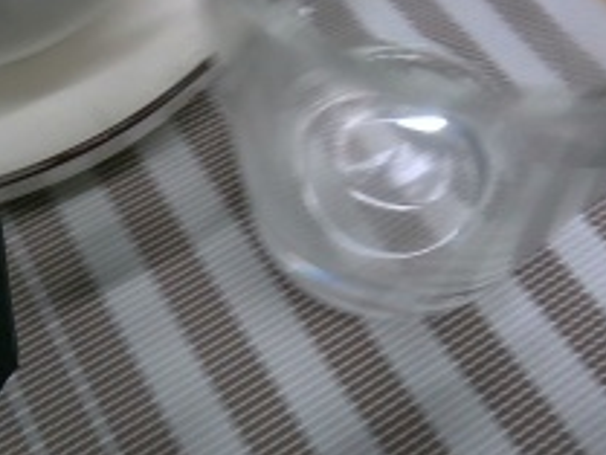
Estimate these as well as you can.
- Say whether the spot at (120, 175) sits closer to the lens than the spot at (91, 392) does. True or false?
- false
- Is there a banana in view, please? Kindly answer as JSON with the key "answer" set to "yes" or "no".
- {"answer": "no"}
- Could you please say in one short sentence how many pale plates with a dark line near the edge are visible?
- There is one such plate.
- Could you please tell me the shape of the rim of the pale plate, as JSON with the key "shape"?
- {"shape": "round"}
